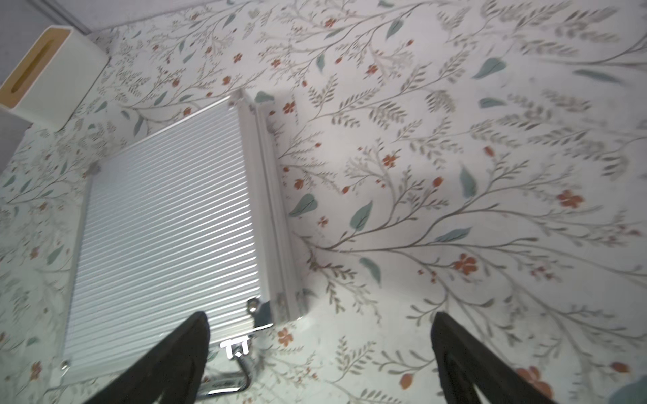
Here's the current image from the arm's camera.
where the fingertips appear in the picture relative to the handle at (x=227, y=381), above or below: above
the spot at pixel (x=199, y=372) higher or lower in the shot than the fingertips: lower
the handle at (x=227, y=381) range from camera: 20.5 cm
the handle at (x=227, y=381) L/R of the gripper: left
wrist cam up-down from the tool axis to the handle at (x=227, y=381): down 14.2 cm
